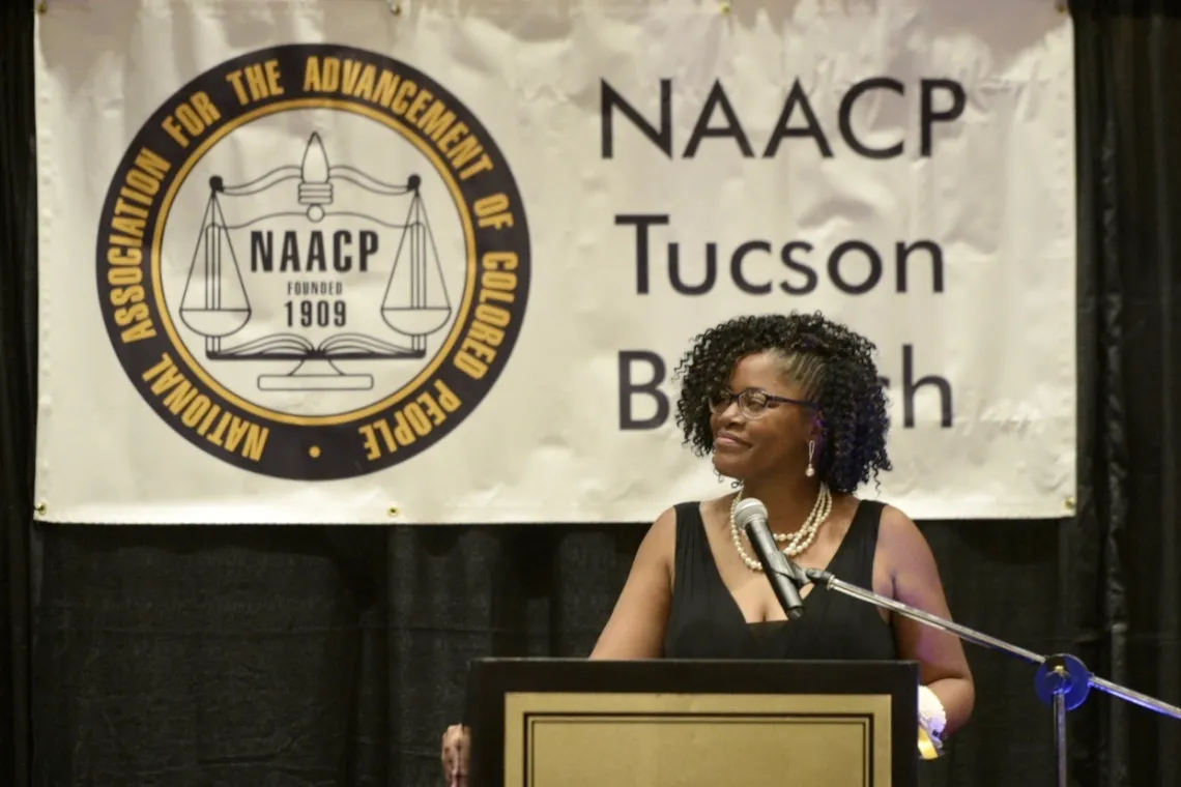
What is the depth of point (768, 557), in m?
5.44
